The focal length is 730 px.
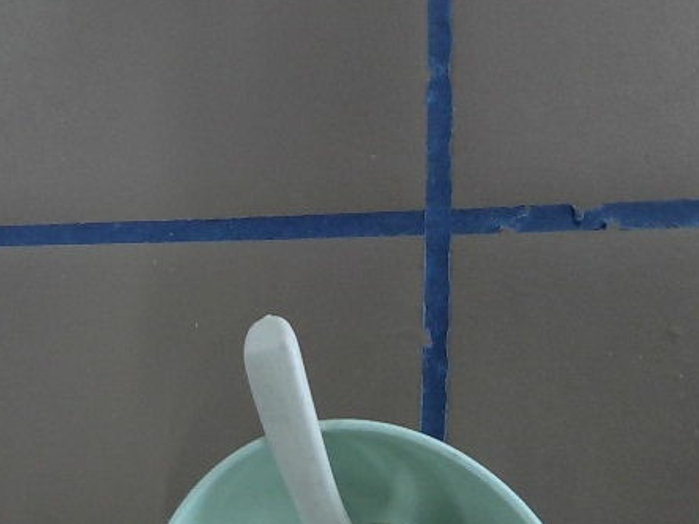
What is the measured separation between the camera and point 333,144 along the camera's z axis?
29.9 cm

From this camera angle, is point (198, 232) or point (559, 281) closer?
point (559, 281)

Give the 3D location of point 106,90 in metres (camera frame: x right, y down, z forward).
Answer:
(-0.112, -0.079, 0.336)

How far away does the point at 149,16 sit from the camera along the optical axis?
33.7 centimetres

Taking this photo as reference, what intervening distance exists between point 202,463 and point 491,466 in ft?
0.368

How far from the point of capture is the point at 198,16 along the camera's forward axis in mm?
330

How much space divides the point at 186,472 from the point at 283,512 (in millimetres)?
60

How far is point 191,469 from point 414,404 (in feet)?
0.307

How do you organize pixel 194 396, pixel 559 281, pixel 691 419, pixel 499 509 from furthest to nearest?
pixel 194 396 > pixel 559 281 > pixel 691 419 > pixel 499 509

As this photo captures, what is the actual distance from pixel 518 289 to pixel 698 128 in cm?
8.3

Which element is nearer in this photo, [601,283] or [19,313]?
[601,283]

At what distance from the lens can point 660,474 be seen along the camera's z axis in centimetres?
24.3

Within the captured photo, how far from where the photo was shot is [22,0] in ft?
1.187

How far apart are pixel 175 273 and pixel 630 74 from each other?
0.193m

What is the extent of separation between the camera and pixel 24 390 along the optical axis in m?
0.315

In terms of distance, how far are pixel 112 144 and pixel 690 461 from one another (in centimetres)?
26.3

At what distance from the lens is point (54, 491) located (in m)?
0.300

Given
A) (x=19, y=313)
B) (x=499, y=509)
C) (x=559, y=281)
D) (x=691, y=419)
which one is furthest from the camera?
(x=19, y=313)

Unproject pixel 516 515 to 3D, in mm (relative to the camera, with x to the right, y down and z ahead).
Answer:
(46, 69, 199)

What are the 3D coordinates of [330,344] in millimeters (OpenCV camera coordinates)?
(-7, 32, 281)

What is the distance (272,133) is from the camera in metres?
0.307

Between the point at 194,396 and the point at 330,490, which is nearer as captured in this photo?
the point at 330,490

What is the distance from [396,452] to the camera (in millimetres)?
219
